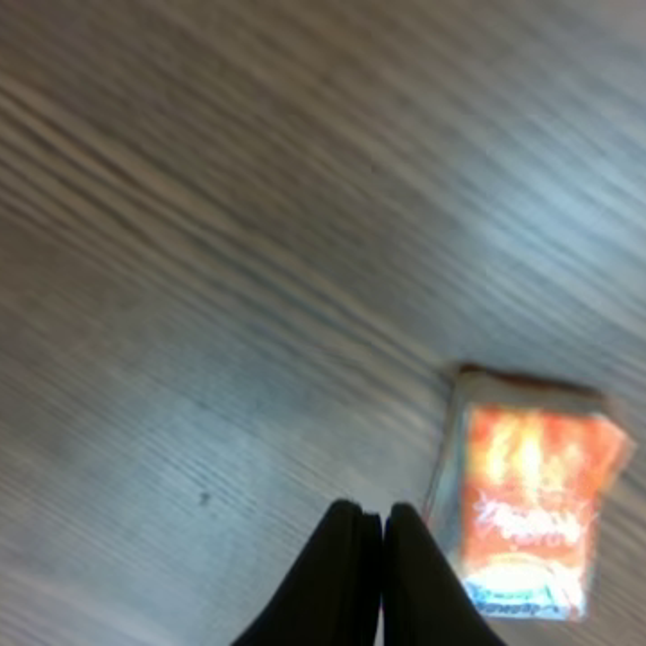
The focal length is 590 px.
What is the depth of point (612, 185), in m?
0.181
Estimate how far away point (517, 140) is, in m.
0.179
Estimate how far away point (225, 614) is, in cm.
23.3
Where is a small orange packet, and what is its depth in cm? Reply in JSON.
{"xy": [537, 447], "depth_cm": 17.3}
